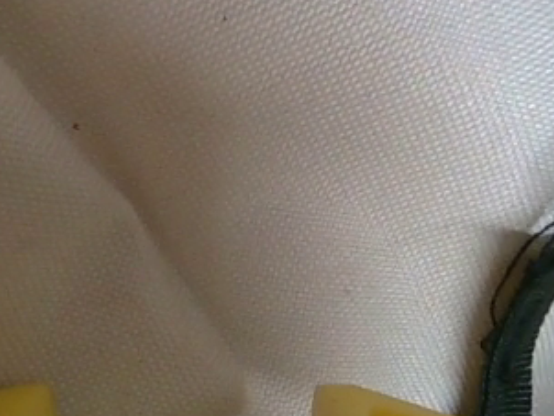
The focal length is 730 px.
* **real distance the spot at pixel (479, 101) to the spot at pixel (510, 0):** 14 mm.
* **the spot at pixel (233, 54) → the spot at pixel (123, 352) length:** 40 mm.
* **the spot at pixel (321, 358) camera depth:** 111 mm.
* **the spot at pixel (233, 54) z-depth:** 91 mm.
* **the spot at pixel (182, 99) depth from viewpoint:** 91 mm.
* **distance camera to the spot at pixel (479, 101):** 105 mm.
* **the spot at pixel (199, 65) z distance from camera:** 90 mm.
